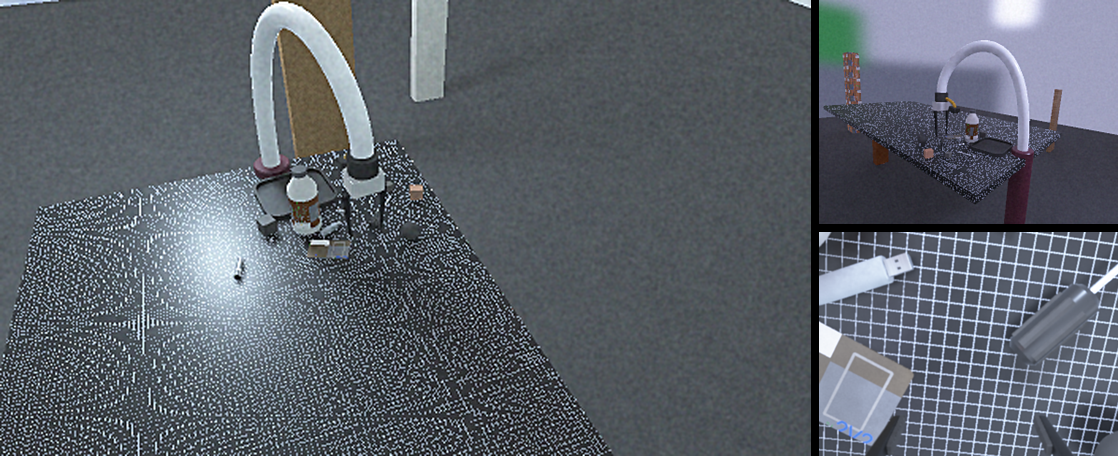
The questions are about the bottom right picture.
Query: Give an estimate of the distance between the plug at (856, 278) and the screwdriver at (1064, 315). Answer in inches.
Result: Close to 3.9 inches.
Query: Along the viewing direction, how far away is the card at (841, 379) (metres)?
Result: 0.151 metres, roughly.
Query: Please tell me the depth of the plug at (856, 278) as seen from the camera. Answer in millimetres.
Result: The camera is 126 millimetres from the plug at (856, 278).
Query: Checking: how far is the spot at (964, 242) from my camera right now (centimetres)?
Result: 13.5 centimetres or so.
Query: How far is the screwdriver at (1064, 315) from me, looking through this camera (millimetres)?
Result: 125 millimetres from the camera.
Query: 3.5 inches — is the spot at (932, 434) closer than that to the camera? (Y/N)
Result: N.
